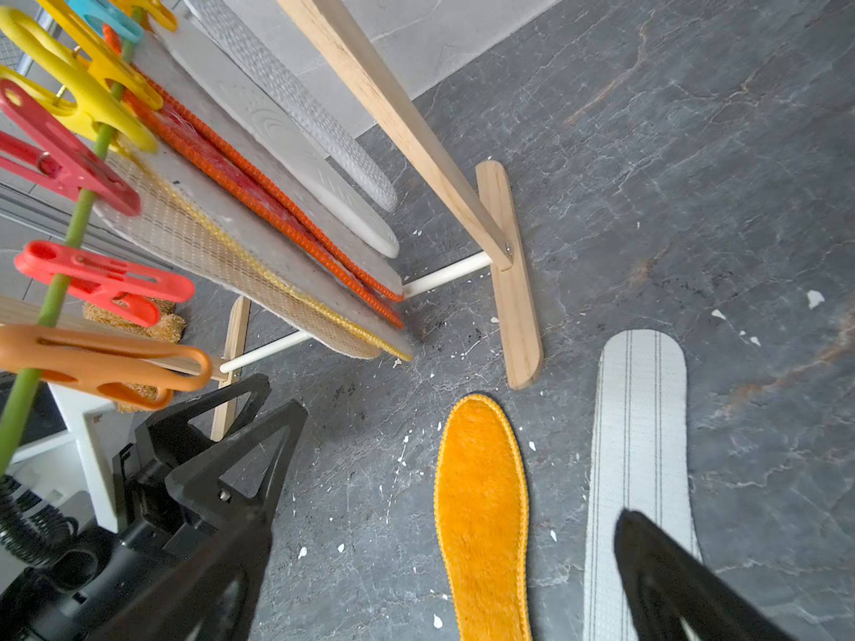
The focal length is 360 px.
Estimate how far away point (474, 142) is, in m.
0.41
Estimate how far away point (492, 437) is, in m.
0.29
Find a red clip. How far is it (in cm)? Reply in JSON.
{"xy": [115, 283], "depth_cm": 13.9}
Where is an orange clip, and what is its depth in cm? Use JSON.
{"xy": [83, 361], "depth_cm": 11.9}
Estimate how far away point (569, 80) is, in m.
0.37
